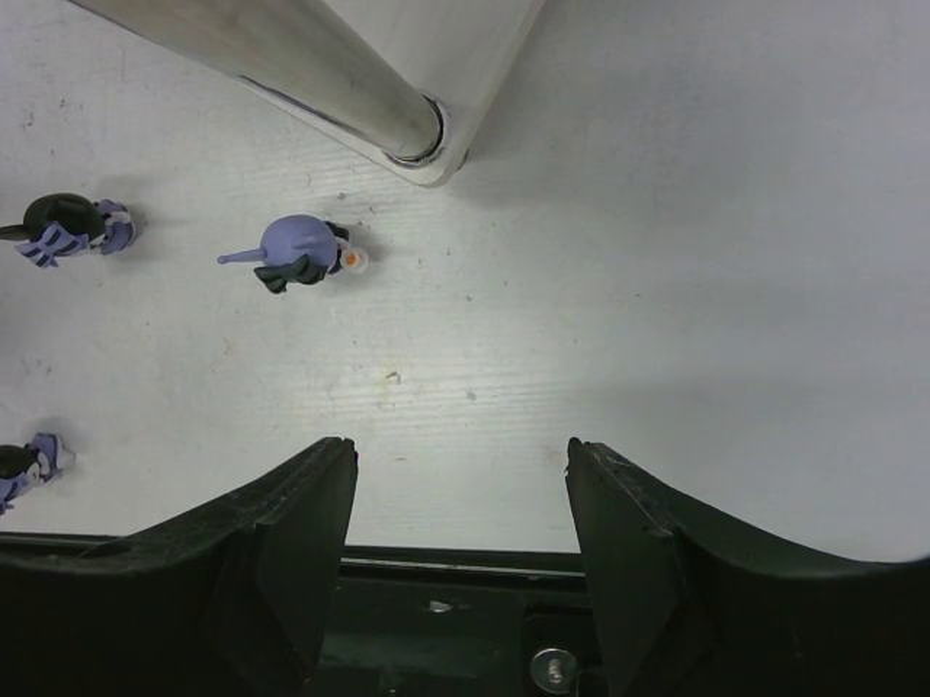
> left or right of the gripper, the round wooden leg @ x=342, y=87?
Left
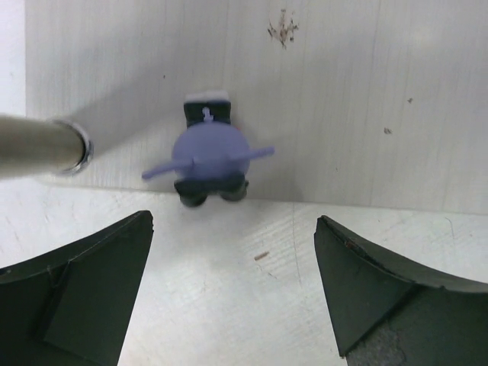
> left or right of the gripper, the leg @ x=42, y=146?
Left
